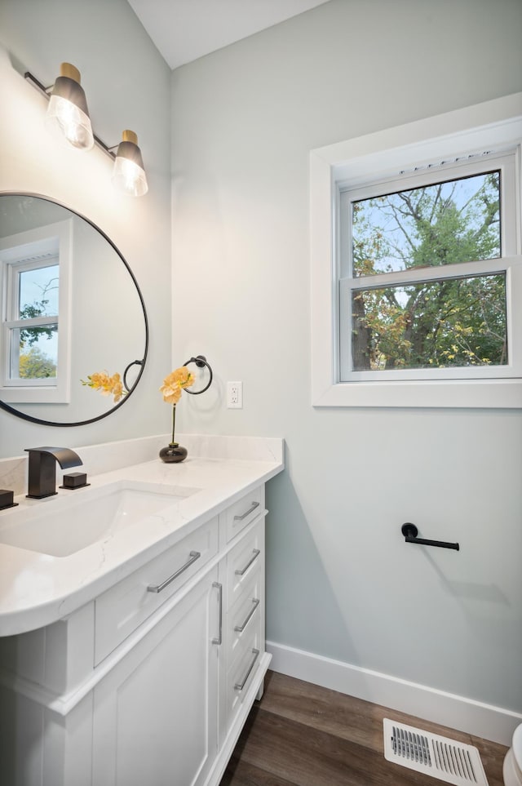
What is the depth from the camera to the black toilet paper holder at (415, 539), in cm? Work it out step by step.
Edges: (401, 532), (459, 544)
Actual size across the line of sight ≈ 21.2 cm
Apparent size = √((459 - 401)² + (544 - 532)²) = 59 px
Focal length ≈ 340 px
Depth = focal length × actual size / apparent size = 340 × 21.2 / 59 = 122.2 cm
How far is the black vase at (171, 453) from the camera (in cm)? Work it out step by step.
Edges: (159, 453), (187, 453)
Actual size across the line of sight ≈ 11.9 cm
Apparent size = 187 - 159 = 28 px
Depth = focal length × actual size / apparent size = 340 × 11.9 / 28 = 144.5 cm
